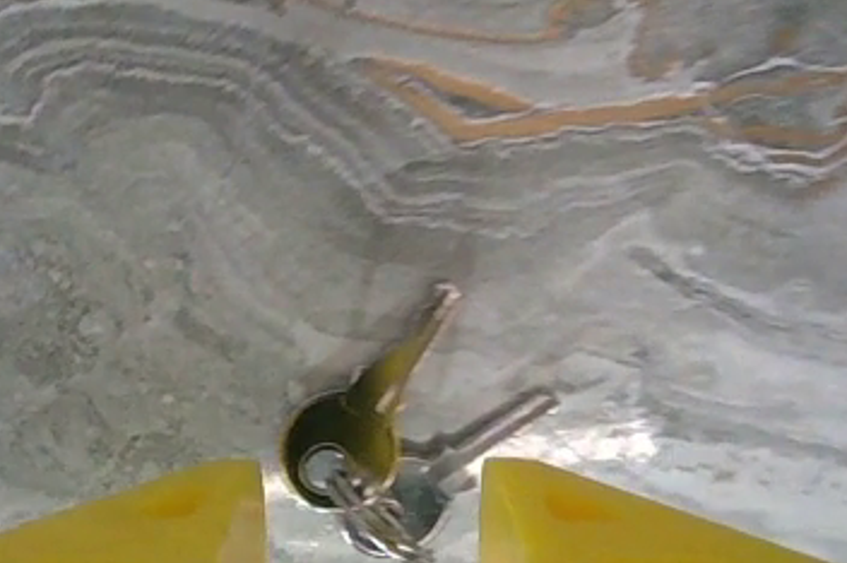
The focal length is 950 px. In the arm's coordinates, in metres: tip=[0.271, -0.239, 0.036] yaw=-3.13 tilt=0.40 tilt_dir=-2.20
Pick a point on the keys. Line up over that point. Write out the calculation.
Keys: at (391, 427)
Spot straight below the gripper: (330, 429)
Error right in the image ~ 0.007 m
Error up in the image ~ -0.001 m
Image right, in the arm's axes = (cos(yaw), sin(yaw)) = (cos(-3.13), sin(-3.13)) = (-1.000, -0.012)
Image up, in the arm's axes = (-sin(yaw), cos(yaw)) = (0.012, -1.000)
Move = error right * image right + error up * image up = 0.007 * (-1.000, -0.012) + (-0.001) * (0.012, -1.000) = (-0.007, 0.001) m
Target = tip + move = (0.271, -0.239) + (-0.007, 0.001) = (0.264, -0.238) m
Length of the move = sqrt((-0.007)**2 + 0.001**2) = 0.007 m
Already lined up (within 0.02 m)? 0.007 < 0.02, so yes
